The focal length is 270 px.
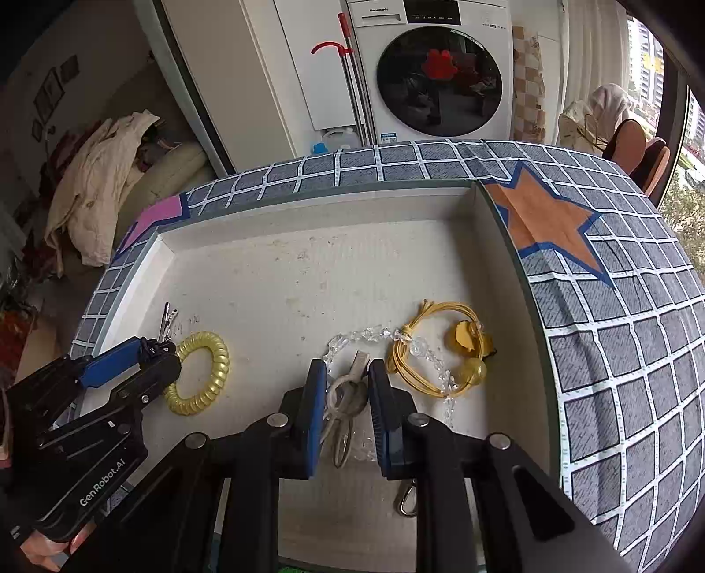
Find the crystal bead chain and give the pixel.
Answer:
[374,334]

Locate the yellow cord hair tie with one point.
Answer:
(441, 340)

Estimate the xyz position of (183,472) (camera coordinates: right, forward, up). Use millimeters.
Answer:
(-42, 51, -44)

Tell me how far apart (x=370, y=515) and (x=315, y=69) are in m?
1.22

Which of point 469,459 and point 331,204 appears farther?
point 331,204

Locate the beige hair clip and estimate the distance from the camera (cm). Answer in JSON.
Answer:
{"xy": [348, 392], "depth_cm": 12.4}

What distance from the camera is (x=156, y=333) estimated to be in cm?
18.2

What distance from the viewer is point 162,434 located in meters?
0.13

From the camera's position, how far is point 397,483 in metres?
0.10

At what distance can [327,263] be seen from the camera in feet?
0.59

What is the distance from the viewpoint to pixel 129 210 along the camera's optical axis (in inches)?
25.52

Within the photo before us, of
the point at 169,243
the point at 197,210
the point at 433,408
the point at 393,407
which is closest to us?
the point at 393,407

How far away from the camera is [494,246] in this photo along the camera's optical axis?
0.14 metres

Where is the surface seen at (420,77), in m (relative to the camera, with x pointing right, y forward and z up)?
(0.279, 0.720, 0.827)

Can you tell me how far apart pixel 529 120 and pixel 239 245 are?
50.34 inches

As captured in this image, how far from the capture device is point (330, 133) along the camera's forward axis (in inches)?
41.12

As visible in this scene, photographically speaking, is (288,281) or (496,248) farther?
(288,281)

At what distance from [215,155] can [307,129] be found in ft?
1.28

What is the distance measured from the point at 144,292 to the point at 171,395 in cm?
11.9

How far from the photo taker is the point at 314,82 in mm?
825
